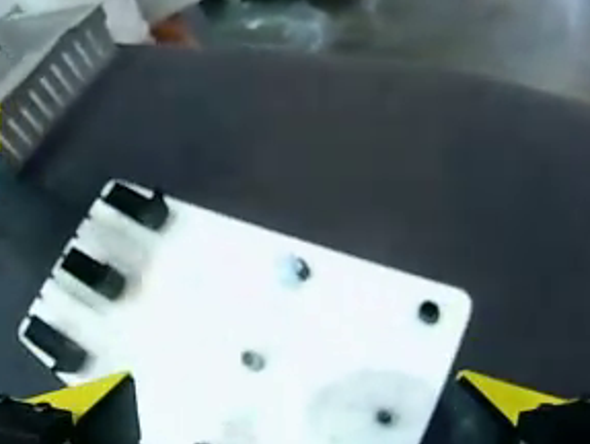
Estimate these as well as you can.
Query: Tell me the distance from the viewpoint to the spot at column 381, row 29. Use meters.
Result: 1.473 m.
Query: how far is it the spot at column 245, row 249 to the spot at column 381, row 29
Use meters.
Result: 1.440 m.
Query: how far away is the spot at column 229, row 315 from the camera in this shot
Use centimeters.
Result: 25.7 cm.
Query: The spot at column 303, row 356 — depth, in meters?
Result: 0.231 m.
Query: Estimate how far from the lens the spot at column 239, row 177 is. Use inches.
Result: 12.6 in.
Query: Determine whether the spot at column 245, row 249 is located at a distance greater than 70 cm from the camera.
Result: No.
